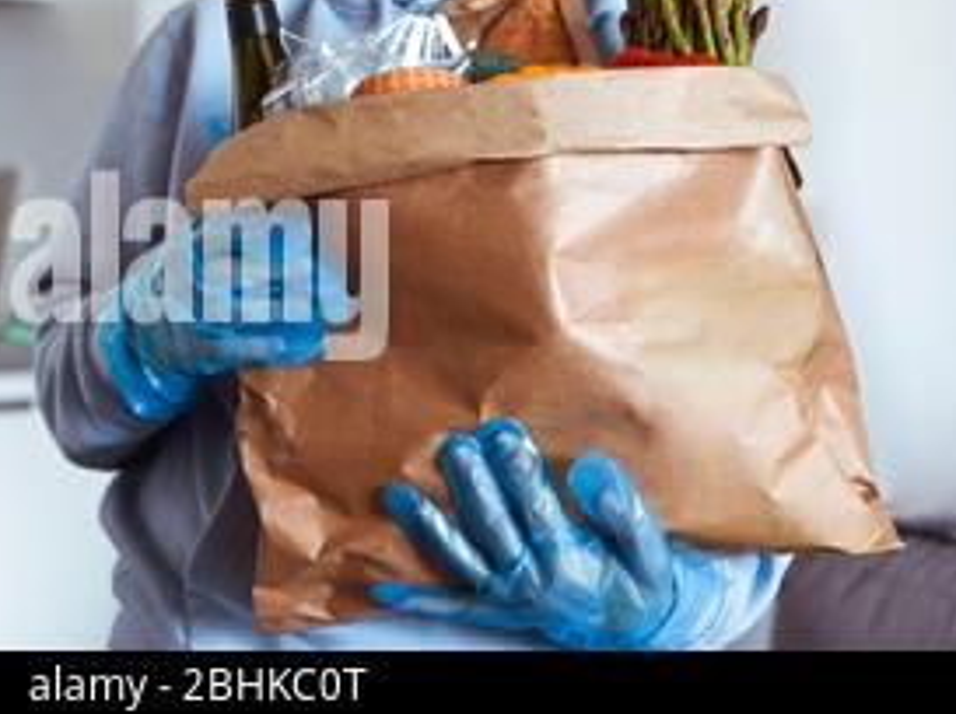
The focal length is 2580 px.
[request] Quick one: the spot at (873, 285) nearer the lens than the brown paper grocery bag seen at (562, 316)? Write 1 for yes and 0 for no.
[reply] 0
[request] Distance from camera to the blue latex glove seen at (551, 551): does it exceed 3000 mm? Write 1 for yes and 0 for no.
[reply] 0
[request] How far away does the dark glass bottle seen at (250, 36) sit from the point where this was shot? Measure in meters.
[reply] 1.655 m
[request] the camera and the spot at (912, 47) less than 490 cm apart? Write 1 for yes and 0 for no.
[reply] 1
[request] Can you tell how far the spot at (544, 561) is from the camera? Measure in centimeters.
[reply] 157.0 cm
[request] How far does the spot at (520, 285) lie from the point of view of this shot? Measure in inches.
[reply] 59.1 in
